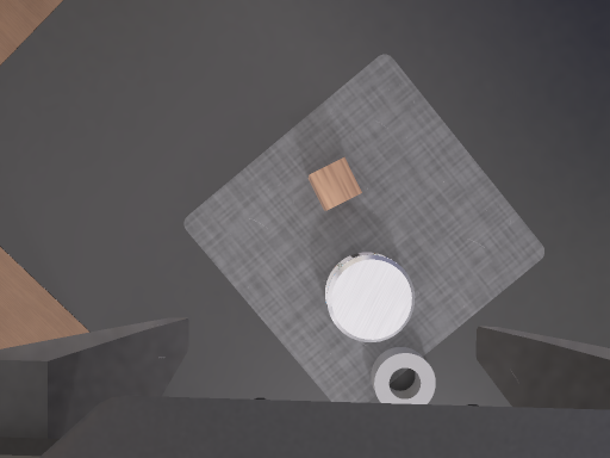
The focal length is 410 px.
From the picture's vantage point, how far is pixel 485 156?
0.42 meters

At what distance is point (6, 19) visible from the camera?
3.400 ft

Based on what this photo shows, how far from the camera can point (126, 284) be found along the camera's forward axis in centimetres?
41.9

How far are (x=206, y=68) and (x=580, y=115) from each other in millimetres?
386

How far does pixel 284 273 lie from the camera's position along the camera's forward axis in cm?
42.1

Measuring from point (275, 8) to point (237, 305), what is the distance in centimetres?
30.4

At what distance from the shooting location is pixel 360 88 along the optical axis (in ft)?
1.36

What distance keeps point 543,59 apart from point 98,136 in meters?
0.46

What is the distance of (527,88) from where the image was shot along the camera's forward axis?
0.42 meters

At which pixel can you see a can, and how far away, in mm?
(369, 297), 388 mm

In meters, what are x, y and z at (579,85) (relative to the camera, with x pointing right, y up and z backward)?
(0.282, 0.148, -0.418)

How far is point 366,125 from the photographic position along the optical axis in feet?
1.36

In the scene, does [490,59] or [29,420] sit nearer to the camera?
[29,420]

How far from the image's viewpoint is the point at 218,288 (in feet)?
1.38

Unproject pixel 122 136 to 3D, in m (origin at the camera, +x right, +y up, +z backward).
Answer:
(-0.185, 0.094, -0.413)

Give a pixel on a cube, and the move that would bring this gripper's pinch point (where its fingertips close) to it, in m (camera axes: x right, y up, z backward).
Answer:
(334, 184), offset (0.017, 0.083, -0.226)

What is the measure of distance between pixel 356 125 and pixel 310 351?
0.779ft

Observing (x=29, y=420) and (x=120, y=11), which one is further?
(x=120, y=11)
